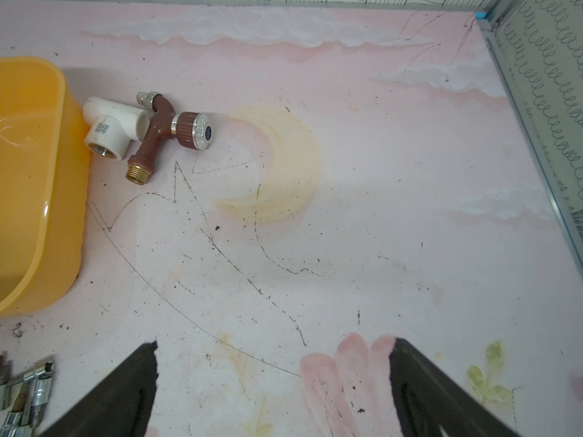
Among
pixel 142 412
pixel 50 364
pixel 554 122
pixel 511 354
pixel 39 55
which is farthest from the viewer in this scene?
pixel 554 122

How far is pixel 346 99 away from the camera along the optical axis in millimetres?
338

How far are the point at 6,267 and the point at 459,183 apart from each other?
49.9 cm

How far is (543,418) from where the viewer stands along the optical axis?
246mm

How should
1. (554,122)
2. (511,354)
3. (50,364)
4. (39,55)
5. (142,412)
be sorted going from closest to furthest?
(142,412)
(50,364)
(511,354)
(39,55)
(554,122)

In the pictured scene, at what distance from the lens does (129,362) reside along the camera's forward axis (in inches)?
3.06

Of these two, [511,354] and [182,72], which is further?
[182,72]

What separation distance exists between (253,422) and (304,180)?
0.225m

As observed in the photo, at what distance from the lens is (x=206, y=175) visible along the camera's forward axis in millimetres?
281

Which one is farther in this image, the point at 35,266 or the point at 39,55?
the point at 39,55

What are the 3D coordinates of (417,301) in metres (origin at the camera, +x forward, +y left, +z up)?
(0.265, -0.127, -0.078)

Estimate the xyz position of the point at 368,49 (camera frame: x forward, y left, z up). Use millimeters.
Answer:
(372, -113, 234)

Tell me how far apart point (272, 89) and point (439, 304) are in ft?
1.007

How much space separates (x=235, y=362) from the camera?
0.746 feet

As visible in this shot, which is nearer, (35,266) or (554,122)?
(35,266)

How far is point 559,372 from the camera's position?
0.853ft

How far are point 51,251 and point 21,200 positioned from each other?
0.123 metres

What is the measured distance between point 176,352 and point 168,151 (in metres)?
0.206

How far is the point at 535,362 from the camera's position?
0.855 feet

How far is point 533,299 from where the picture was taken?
0.919 ft

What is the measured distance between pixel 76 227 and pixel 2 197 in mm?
112

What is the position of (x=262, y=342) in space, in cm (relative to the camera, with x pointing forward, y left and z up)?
(23.5, 2.8, -10.9)

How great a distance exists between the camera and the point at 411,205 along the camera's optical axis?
298mm
